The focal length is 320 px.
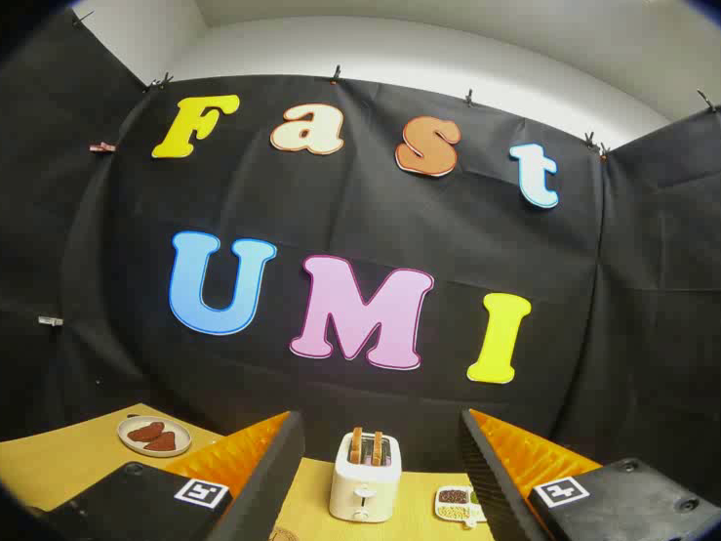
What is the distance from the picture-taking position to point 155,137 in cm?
92.1

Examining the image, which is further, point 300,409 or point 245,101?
point 245,101

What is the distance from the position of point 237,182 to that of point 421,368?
0.795 m

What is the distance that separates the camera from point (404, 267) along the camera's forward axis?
0.821 m

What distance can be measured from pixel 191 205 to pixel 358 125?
58.0 cm

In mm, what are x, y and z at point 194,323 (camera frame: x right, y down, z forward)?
(-465, 162, 796)

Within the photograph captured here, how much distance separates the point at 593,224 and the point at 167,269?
1.350 metres

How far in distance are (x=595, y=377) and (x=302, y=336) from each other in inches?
34.08

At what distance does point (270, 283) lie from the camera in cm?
81.2

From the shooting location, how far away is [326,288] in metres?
0.804

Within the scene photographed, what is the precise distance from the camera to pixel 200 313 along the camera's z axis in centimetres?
80.0

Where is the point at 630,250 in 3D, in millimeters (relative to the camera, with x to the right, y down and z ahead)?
(839, -87, 737)

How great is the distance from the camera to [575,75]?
3.324ft

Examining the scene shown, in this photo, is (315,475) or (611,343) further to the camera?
(611,343)

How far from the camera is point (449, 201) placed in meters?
0.859

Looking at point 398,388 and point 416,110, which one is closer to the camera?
point 398,388

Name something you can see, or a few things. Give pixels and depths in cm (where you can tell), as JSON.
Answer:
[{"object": "white toaster", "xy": [365, 486], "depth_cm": 40.6}, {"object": "round pale coaster", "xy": [280, 540]}]

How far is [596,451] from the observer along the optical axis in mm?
609
